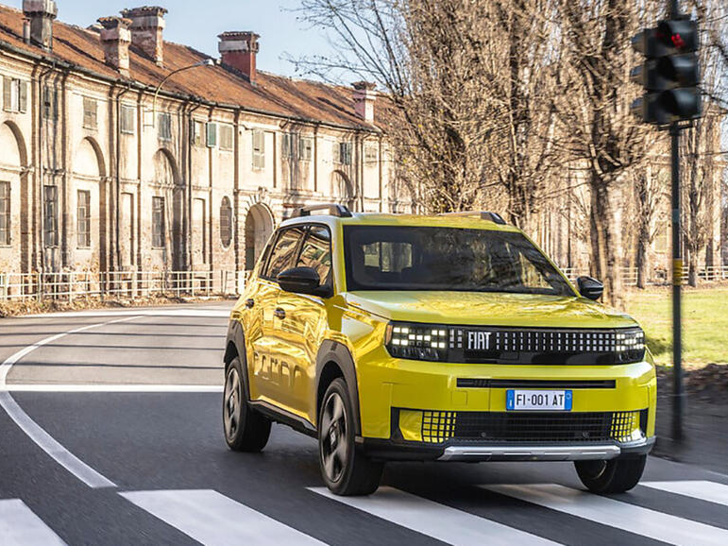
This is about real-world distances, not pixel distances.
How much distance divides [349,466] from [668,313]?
30329 millimetres

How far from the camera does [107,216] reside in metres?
51.1

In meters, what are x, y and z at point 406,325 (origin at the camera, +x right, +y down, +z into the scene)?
(0.25, 0.31, 7.35)

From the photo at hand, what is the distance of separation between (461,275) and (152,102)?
47.8 meters

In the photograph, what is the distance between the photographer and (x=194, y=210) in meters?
57.7

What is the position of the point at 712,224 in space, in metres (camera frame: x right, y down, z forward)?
(17.83, -2.49, 64.08)

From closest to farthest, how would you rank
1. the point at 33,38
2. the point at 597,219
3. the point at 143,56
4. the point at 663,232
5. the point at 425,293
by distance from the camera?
the point at 425,293 < the point at 597,219 < the point at 33,38 < the point at 143,56 < the point at 663,232

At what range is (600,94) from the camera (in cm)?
1968

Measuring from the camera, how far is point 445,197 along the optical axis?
26839 mm

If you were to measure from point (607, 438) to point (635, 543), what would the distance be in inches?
45.6

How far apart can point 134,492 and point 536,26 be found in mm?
17981

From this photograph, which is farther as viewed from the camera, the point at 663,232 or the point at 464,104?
the point at 663,232

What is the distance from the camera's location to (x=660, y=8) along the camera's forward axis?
781 inches

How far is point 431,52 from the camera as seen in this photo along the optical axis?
25.7m

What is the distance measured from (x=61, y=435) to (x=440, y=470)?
11.3ft

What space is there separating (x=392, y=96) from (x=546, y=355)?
2011 centimetres

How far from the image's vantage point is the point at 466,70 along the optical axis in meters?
25.0

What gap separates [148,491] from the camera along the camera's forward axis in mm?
7785

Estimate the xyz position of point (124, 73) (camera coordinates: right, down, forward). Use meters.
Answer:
(-10.25, -8.54, 53.59)

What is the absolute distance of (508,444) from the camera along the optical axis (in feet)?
23.8

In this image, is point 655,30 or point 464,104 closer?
point 655,30

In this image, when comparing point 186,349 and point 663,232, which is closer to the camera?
point 186,349

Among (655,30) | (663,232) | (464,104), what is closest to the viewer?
(655,30)
